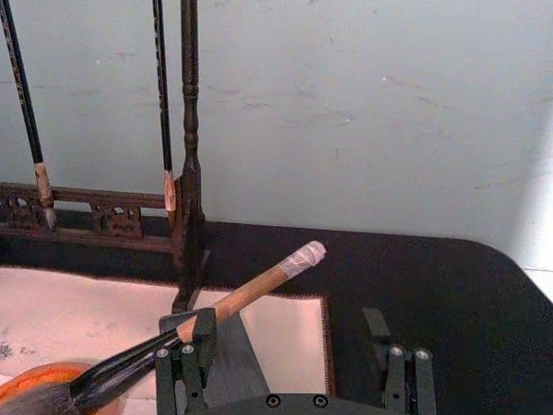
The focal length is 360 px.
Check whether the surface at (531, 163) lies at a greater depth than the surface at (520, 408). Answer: Yes.
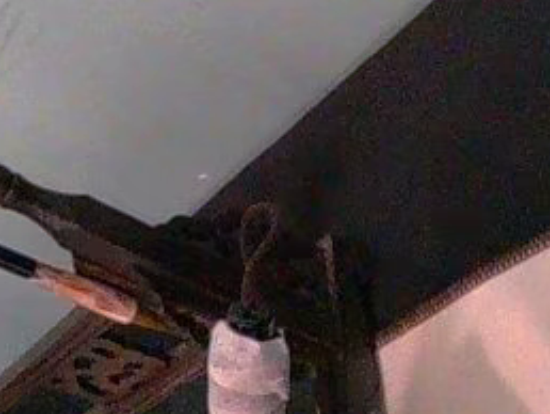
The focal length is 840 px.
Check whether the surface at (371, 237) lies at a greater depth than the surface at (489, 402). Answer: Yes.
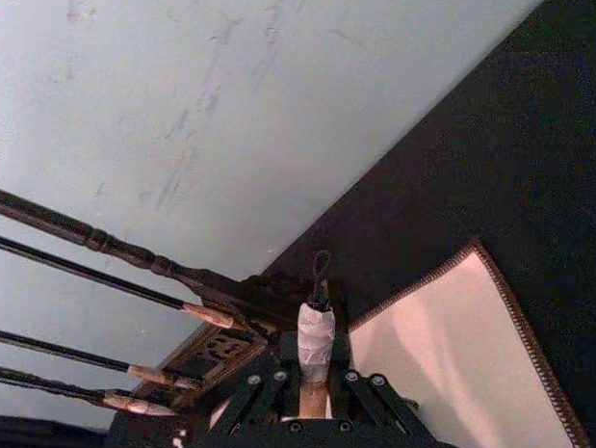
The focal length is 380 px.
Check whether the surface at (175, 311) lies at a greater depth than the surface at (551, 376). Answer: Yes.
